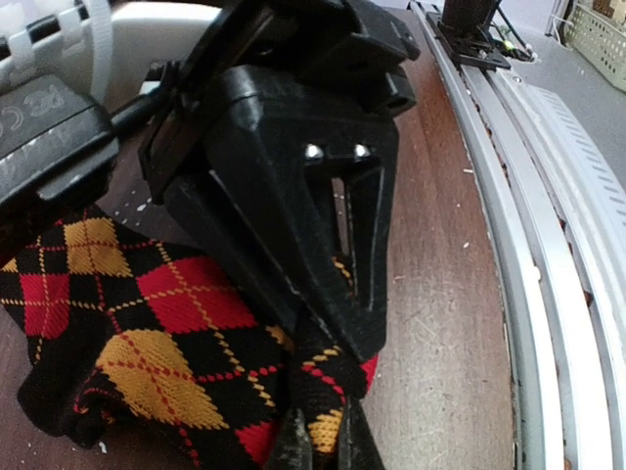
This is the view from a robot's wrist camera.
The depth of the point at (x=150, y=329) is 0.103 metres.
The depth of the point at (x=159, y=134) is 0.095 metres.
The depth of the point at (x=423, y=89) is 0.243 metres.
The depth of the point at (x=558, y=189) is 0.174 metres.
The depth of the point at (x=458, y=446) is 0.096 metres.
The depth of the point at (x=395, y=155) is 0.105 metres.
